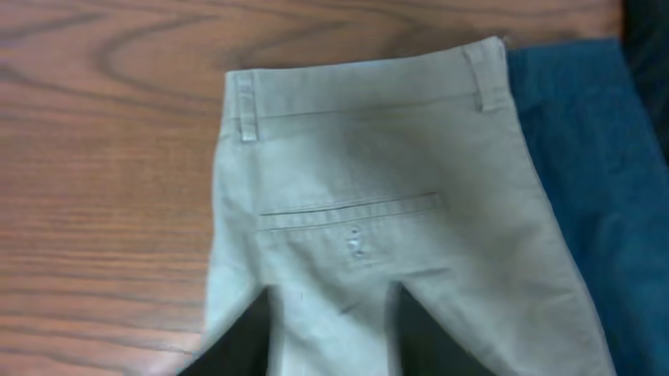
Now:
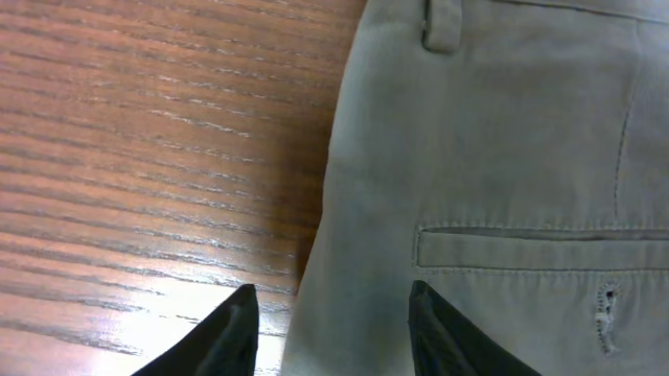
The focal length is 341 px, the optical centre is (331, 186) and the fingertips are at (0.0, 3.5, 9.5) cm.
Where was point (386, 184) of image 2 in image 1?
[235, 203]
